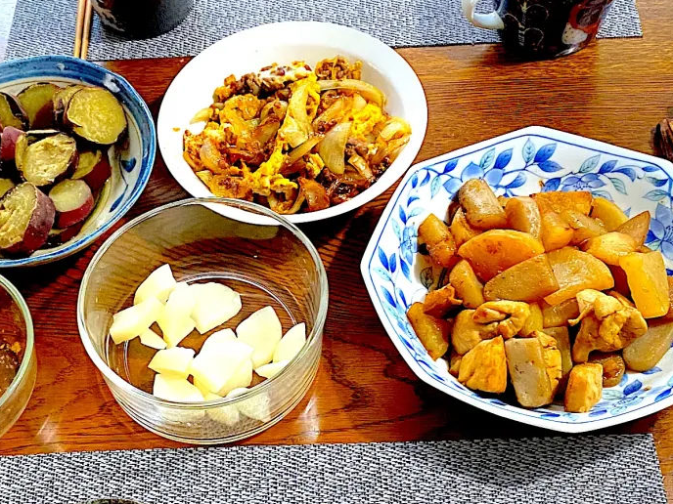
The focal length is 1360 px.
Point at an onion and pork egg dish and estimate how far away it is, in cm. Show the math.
Position in the image: (294, 137)
Opposite edges: (183, 148), (408, 123)
Size in pixels = √((408 - 183)² + (148 - 123)²) = 226 px
True size ≈ 14.8 cm
Distance = focal length · true size / size in pixels = 1360 · 14.8 / 226 = 89.1 cm
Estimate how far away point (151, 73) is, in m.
0.972
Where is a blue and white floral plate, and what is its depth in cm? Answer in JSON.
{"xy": [14, 79], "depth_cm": 92.7}
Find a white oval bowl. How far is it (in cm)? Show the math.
Position in the image: (288, 52)
Opposite edges: (164, 97), (423, 89)
Size in pixels = √((423 - 164)² + (97 - 89)²) = 259 px
True size ≈ 17.5 cm
Distance = focal length · true size / size in pixels = 1360 · 17.5 / 259 = 91.9 cm
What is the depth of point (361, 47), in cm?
91.3
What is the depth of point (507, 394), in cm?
78.7
